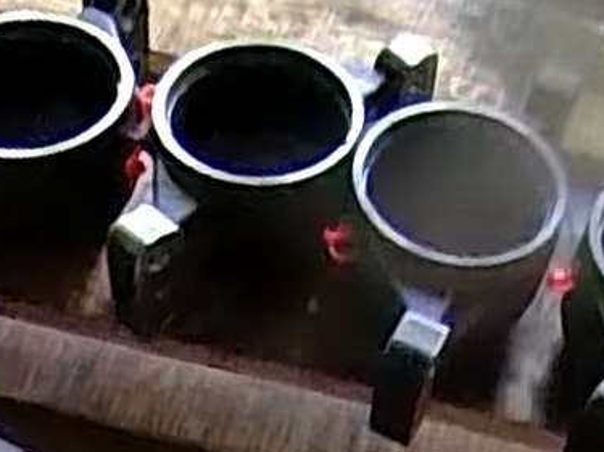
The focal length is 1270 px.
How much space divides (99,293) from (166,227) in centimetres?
10.6

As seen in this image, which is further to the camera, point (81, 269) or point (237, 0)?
point (237, 0)

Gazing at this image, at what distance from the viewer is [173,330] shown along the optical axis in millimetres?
713

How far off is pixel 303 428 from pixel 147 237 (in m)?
0.22

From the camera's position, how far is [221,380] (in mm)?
813

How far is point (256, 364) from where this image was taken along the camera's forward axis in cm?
71.9

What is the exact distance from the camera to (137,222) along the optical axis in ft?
2.15

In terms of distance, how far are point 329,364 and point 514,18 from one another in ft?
1.32

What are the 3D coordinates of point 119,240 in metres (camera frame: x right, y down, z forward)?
(-0.093, 0.008, 0.655)

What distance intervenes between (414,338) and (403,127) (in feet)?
0.47

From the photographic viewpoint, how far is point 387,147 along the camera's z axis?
723mm

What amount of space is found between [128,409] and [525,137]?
0.31 metres

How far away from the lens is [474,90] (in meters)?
0.90

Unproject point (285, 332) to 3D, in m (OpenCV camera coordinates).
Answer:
(-0.009, 0.060, 0.714)

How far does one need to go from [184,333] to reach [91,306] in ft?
0.21

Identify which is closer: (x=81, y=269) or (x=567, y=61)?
(x=81, y=269)

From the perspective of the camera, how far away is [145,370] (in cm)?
81.9

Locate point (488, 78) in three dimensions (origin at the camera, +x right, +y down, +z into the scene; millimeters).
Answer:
(134, -106, 909)

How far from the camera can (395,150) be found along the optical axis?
2.383 feet

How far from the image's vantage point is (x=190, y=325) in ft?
2.34
